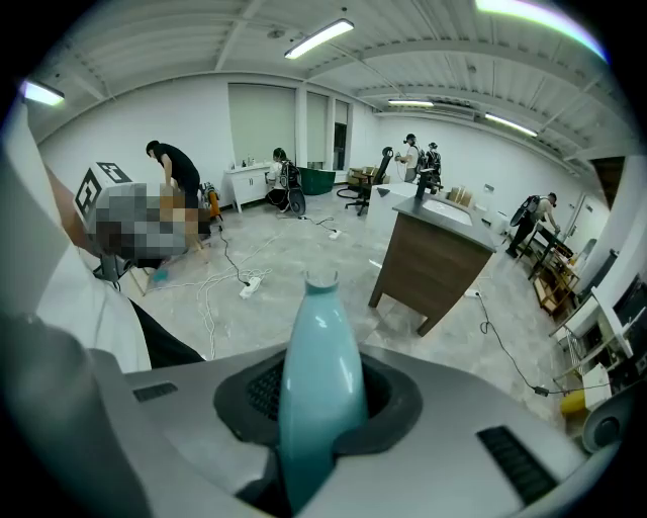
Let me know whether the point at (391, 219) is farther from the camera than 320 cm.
no
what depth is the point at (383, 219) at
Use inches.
~77.2 in
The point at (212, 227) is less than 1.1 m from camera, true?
no
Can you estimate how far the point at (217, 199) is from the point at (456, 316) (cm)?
~334.3 cm
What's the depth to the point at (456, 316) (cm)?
~99.2 cm
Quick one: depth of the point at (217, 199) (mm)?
~2058 mm
